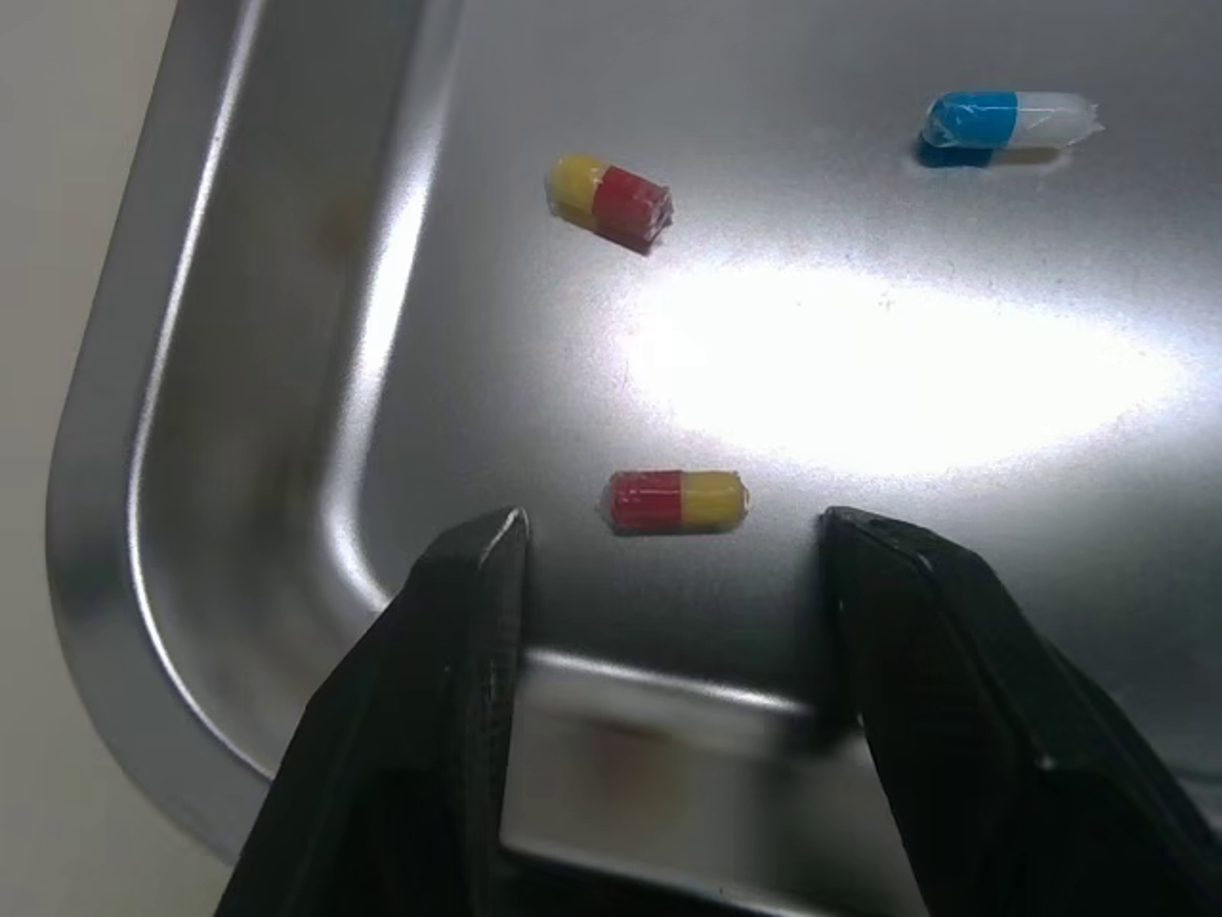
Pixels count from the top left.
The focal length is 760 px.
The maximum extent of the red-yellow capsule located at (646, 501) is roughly 2 centimetres.
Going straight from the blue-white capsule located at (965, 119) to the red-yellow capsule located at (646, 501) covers 7 centimetres.
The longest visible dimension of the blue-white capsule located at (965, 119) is 2 centimetres.
